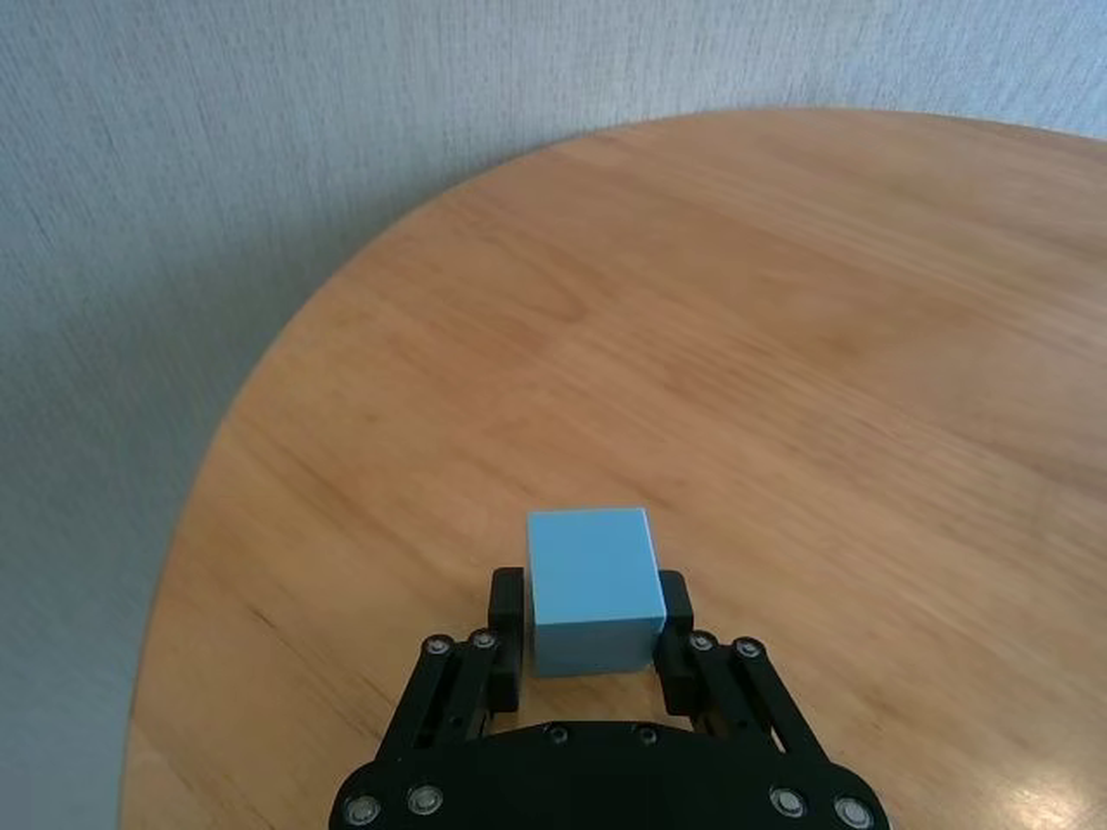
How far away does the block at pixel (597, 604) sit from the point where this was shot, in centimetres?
14.6 centimetres
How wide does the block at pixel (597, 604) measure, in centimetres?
2.8 centimetres
